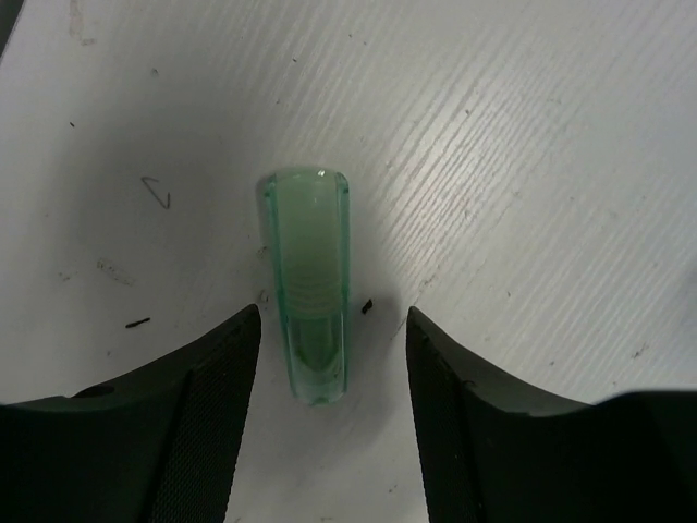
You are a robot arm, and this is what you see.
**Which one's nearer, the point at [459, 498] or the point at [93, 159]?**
The point at [459, 498] is the nearer one.

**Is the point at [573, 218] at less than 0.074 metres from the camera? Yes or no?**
no

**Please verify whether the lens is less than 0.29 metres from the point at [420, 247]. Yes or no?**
yes

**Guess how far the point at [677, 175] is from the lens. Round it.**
It's roughly 0.15 metres from the lens.

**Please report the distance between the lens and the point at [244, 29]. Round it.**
It's 0.13 metres away.

